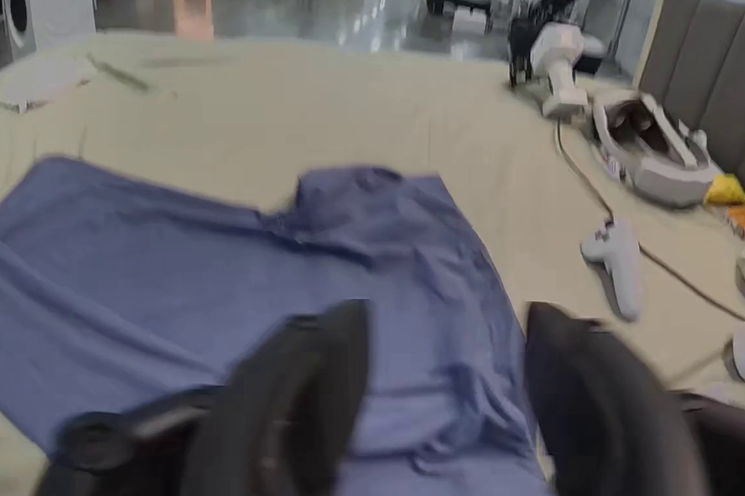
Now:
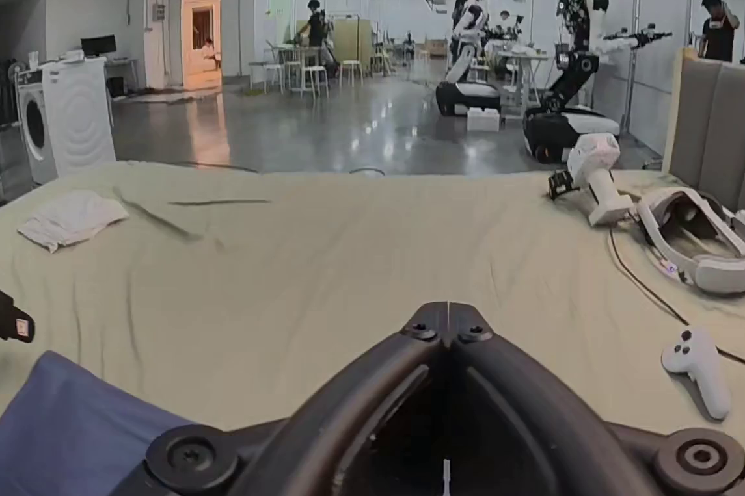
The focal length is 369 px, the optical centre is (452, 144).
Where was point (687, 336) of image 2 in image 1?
[609, 224]
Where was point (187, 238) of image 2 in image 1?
[147, 90]
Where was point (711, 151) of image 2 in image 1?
[680, 71]
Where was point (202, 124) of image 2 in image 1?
[188, 8]
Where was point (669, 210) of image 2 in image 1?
[624, 114]
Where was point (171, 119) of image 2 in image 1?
[157, 3]
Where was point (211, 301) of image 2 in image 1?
[156, 139]
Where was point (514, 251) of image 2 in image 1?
[457, 122]
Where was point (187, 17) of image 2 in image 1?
out of view
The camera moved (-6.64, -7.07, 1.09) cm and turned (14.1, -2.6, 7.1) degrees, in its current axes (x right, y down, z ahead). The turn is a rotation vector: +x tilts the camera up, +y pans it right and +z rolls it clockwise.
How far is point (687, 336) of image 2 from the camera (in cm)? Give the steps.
Match in image 1: (609, 224)
Lens distortion: too large to triangulate
Depth by eye ~ 34.9 cm
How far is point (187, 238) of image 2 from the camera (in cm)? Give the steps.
Match in image 1: (147, 90)
Lens distortion: too large to triangulate
Depth by eye ~ 56.6 cm
